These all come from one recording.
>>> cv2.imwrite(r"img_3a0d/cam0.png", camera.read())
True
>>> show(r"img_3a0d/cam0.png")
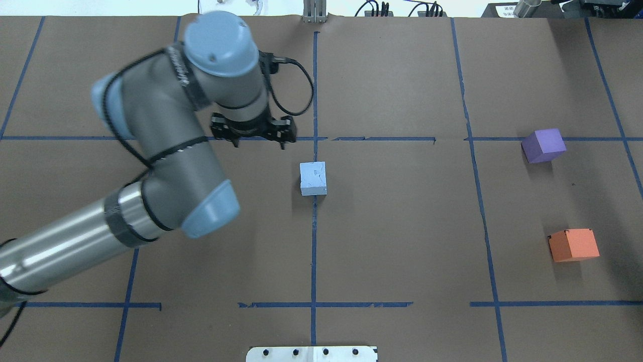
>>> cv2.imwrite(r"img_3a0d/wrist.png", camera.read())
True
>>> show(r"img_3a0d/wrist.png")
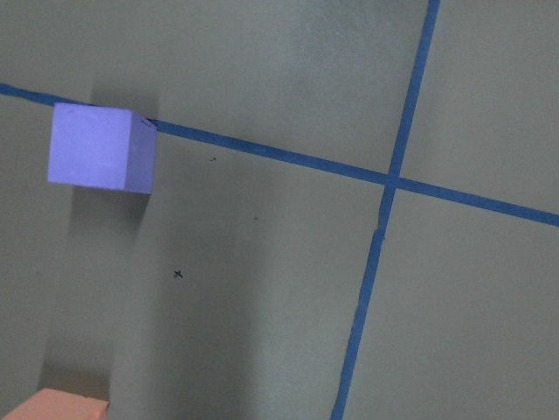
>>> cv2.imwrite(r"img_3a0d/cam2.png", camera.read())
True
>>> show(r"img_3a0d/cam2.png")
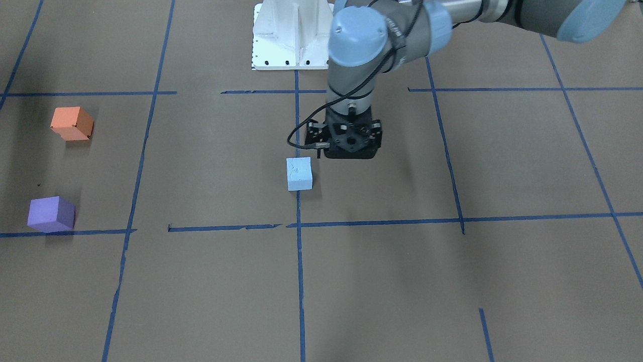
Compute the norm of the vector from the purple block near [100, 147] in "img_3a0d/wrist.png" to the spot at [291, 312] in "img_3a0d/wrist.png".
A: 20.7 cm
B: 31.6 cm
A
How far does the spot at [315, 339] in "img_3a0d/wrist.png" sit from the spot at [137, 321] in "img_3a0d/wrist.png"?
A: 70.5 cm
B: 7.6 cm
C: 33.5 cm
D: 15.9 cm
D
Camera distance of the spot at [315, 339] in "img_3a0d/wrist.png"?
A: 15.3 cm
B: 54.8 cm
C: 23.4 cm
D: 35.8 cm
D
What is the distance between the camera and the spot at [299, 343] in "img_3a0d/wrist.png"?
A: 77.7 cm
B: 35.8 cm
B
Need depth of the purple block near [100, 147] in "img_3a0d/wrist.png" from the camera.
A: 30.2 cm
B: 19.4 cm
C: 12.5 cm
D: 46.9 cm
A
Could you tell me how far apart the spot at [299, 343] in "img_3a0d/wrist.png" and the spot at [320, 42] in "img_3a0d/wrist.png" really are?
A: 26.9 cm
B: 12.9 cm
A
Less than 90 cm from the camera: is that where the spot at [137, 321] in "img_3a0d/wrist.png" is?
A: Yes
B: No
A
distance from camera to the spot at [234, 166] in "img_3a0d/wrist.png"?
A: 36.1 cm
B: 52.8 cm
A
